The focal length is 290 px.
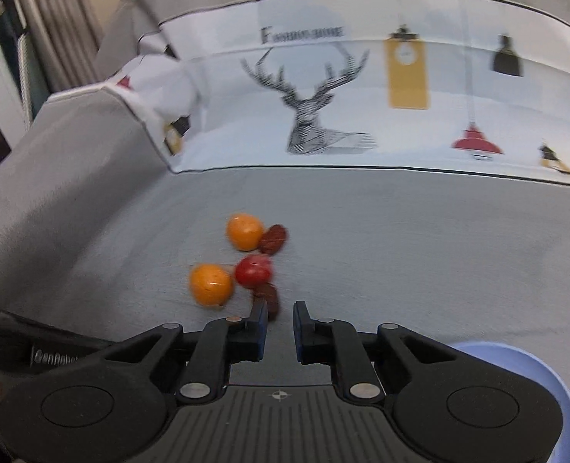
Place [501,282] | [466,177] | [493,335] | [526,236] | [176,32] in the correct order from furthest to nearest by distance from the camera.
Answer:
[176,32] > [466,177] > [526,236] > [501,282] > [493,335]

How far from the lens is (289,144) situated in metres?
0.401

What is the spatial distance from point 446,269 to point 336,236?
0.109 meters

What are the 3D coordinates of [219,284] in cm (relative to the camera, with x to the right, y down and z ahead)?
(-5.4, 4.3, 22.9)

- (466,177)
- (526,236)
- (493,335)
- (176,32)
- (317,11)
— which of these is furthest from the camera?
(176,32)

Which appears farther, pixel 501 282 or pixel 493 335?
pixel 501 282

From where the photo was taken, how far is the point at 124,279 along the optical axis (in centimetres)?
28.6

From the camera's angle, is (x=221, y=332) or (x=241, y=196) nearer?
(x=221, y=332)

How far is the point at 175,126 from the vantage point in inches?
16.04

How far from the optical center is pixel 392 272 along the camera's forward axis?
9.25 inches

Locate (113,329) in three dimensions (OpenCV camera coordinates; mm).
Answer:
(-173, 98, 242)

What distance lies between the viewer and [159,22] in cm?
37.2

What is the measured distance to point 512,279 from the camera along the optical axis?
7.75 inches

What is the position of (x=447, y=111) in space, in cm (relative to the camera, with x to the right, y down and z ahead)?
(23.8, -17.7, 34.8)

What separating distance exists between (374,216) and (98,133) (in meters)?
0.339

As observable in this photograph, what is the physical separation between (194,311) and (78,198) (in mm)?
189

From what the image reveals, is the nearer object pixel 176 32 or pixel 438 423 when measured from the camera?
pixel 438 423

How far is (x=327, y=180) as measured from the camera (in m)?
0.333

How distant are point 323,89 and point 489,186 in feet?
0.897

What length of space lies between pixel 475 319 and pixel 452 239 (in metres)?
0.085

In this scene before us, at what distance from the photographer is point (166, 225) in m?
0.335

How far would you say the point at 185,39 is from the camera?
0.381 m

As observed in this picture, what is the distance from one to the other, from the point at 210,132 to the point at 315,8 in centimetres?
26.9
